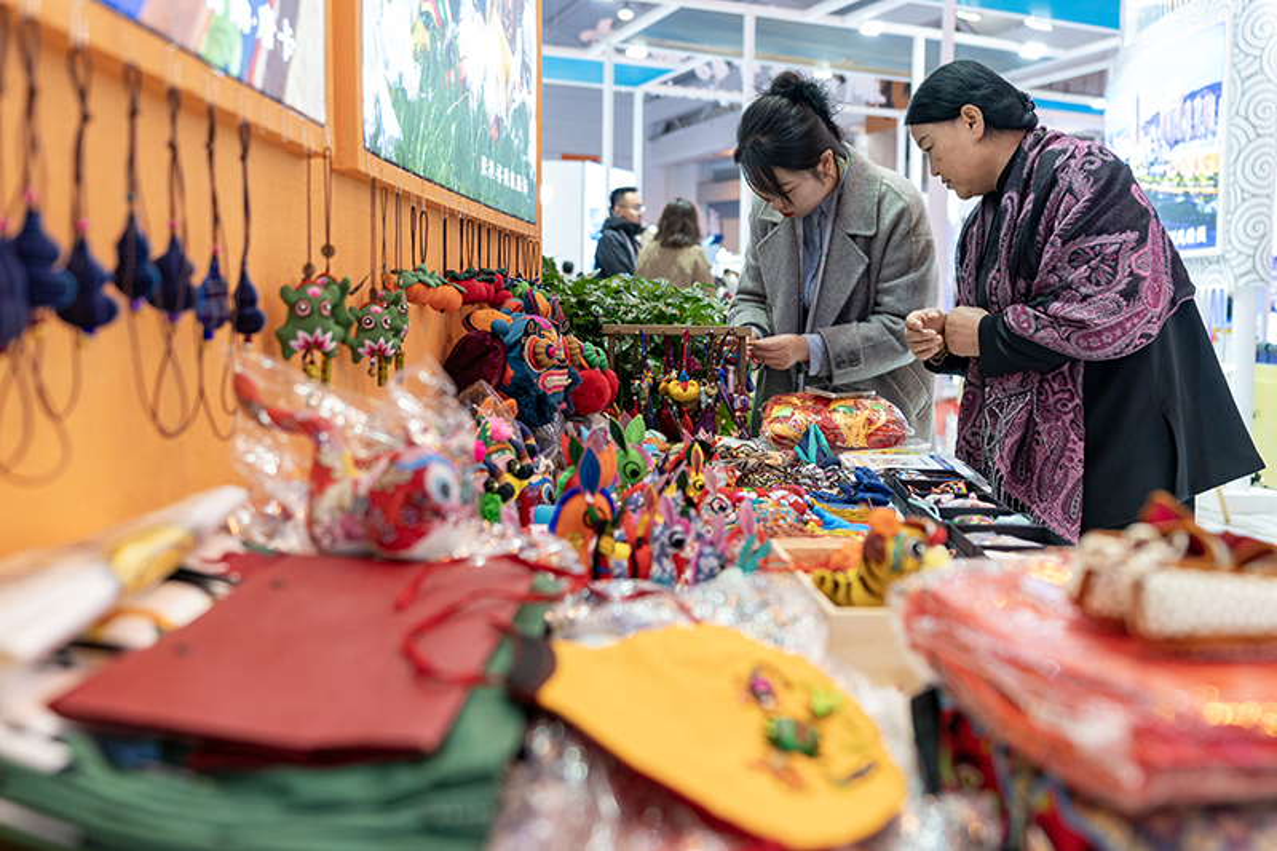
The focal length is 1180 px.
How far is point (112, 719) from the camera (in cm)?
84.4
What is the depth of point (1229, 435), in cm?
219.3
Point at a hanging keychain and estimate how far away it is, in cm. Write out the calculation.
Location: (80, 253)
Edge pixels: (77, 48), (77, 371)
Apparent size = 371 - 48 = 323 px
True size ≈ 27.2 cm
Distance = focal length × true size / apparent size = 1180 × 27.2 / 323 = 99.4 cm
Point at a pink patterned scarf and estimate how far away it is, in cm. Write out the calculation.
Location: (1060, 304)
Edge pixels: (1025, 505), (1089, 144)
Apparent size = √((1089 - 1025)² + (505 - 144)²) = 367 px
True size ≈ 65.6 cm
Distance = focal length × true size / apparent size = 1180 × 65.6 / 367 = 210.9 cm
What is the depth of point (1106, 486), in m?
2.201
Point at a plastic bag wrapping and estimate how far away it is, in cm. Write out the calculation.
Location: (353, 463)
Edge pixels: (235, 444), (471, 479)
Apparent size = √((471 - 235)² + (479 - 444)²) = 239 px
True size ≈ 25.4 cm
Distance = focal length × true size / apparent size = 1180 × 25.4 / 239 = 125.4 cm
